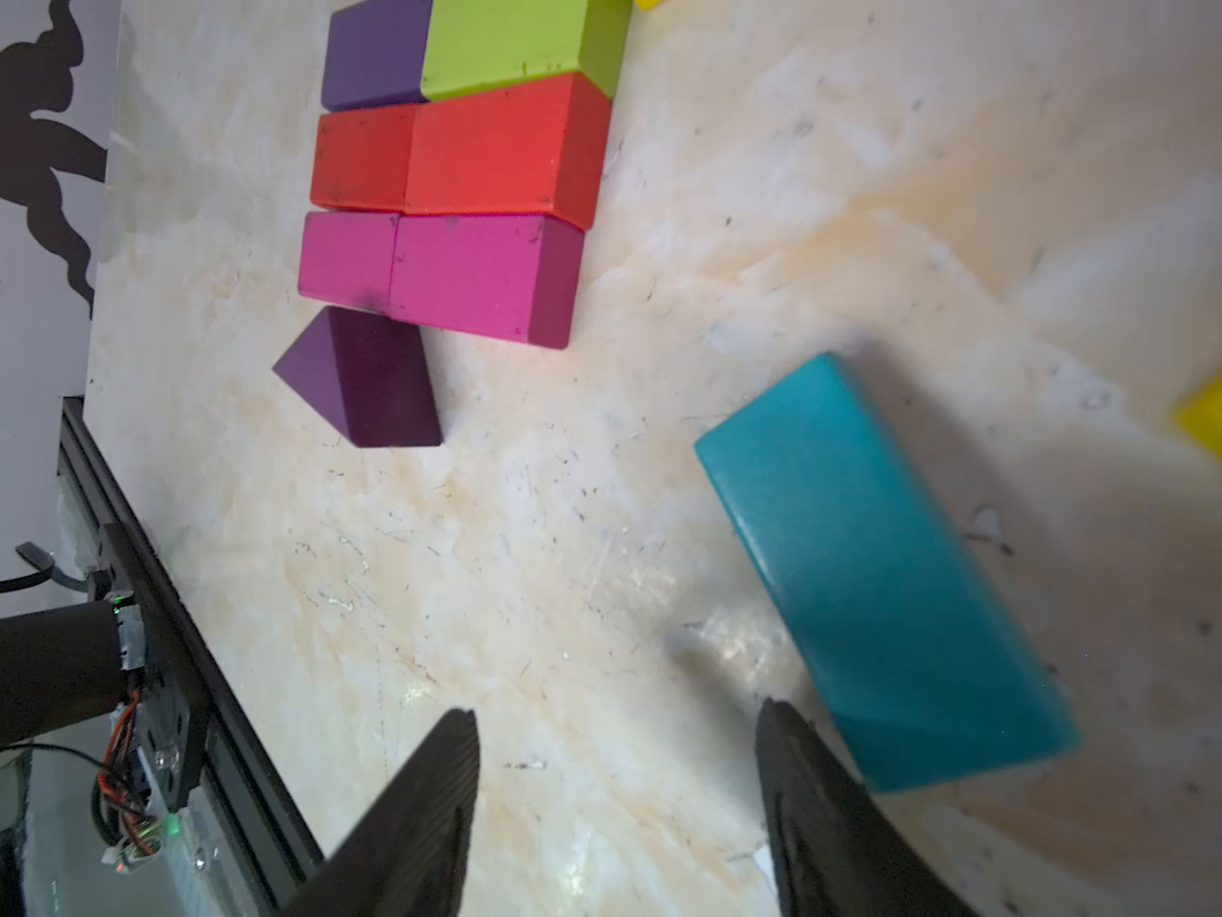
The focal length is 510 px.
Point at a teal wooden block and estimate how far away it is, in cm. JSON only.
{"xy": [945, 704], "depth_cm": 7.5}
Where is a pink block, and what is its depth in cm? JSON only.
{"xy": [482, 272], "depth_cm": 13.2}
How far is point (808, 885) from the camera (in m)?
0.08
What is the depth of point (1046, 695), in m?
0.07
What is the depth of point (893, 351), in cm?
9.2
